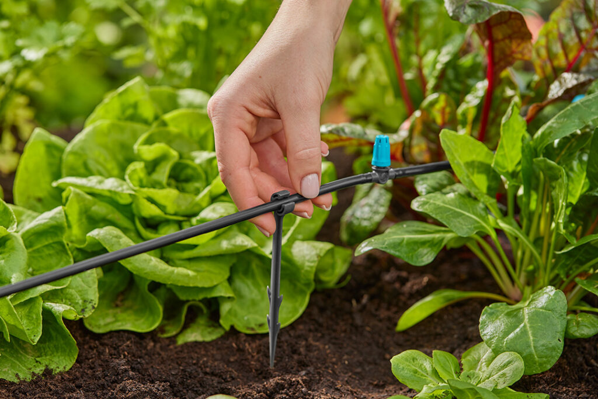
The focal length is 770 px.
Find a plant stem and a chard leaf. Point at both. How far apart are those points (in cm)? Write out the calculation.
Plant stem: pixel (490, 84), depth ~ 72.3 cm
Chard leaf: pixel (410, 241), depth ~ 63.4 cm
Offset across the image ~ 16.6 cm
Depth offset = 72.3 - 63.4 = 8.9 cm
Straight-line distance = sqrt(offset across the image**2 + depth offset**2) = sqrt(16.6**2 + 8.9**2) = 18.8 cm
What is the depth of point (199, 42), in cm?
92.9
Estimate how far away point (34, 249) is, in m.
0.622
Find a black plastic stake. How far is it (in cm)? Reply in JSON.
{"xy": [276, 272], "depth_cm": 57.5}
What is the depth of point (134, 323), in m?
0.647
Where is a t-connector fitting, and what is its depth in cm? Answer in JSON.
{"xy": [381, 159], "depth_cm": 60.1}
